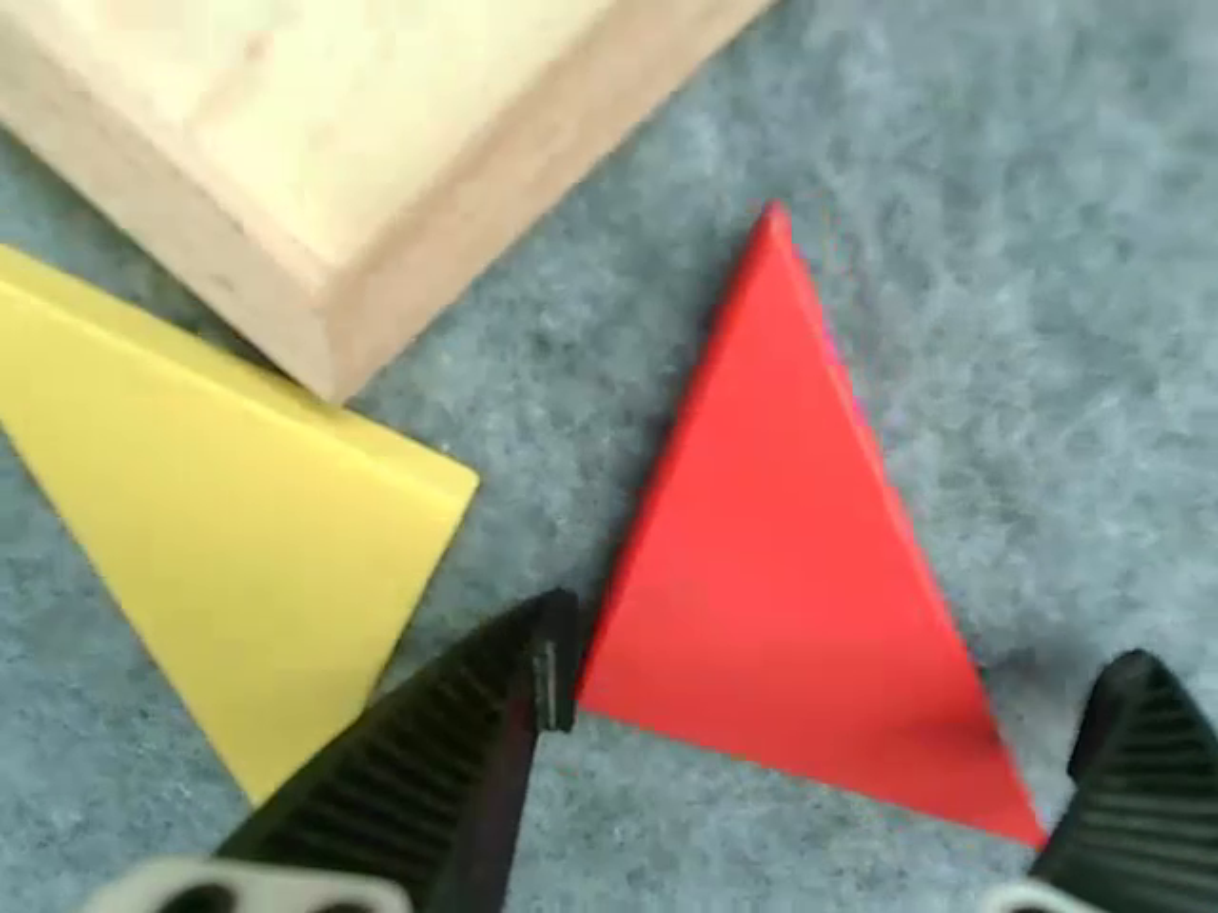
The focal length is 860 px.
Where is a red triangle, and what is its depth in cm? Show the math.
Position in the image: (790, 573)
Edges: (589, 657), (909, 524)
Size in pixels = sqrt((909 - 589)^2 + (657 - 524)^2) = 347 px
Actual size: about 4.3 cm
Depth = focal length * actual size / size in pixels = 860 * 4.3 / 347 = 10.7 cm
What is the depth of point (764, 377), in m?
0.09
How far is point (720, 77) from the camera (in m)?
0.09
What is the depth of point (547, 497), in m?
0.11
